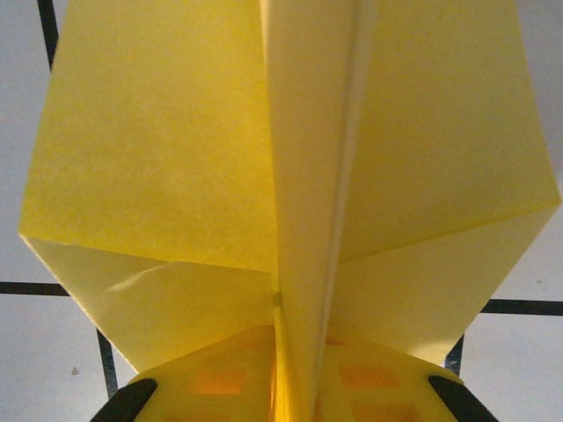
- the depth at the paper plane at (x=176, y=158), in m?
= 0.087
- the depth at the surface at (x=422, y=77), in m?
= 0.081
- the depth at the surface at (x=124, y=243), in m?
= 0.092
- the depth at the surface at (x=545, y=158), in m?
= 0.080
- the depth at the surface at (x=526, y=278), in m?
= 0.084
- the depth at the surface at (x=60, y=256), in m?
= 0.093
